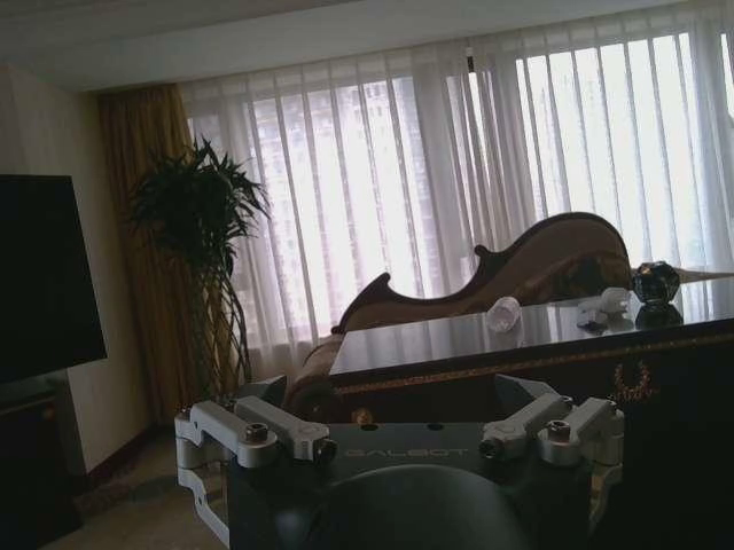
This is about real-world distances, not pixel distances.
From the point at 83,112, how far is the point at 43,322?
1404 millimetres

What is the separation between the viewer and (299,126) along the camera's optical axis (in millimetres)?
3016

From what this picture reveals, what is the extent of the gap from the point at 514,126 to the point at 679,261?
1.431m

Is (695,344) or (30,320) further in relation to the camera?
(30,320)

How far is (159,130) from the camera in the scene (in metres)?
2.883

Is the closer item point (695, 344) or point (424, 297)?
point (695, 344)

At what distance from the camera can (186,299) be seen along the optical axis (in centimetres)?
295.1

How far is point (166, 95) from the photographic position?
9.423 ft

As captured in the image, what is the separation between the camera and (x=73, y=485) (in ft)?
7.750

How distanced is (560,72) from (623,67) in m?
0.417

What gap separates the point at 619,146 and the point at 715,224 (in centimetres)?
83.9

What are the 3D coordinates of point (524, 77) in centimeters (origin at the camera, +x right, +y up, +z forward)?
(105.4, 136.1, 300.2)

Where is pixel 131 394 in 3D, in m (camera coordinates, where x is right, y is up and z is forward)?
(-1.505, -0.732, 2.864)

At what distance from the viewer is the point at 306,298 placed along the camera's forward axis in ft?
10.129

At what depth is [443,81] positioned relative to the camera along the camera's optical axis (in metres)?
2.995

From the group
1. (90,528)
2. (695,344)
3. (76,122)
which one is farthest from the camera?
(76,122)

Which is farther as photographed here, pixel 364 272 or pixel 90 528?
pixel 364 272

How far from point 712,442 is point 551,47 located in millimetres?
2859

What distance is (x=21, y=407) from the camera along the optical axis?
1.854 metres

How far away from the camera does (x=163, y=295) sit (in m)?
2.950

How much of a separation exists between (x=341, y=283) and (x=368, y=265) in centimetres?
22.6

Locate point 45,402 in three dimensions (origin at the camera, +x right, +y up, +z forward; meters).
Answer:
(-1.385, -0.528, 1.927)

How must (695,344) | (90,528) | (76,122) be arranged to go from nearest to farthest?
(695,344) < (90,528) < (76,122)
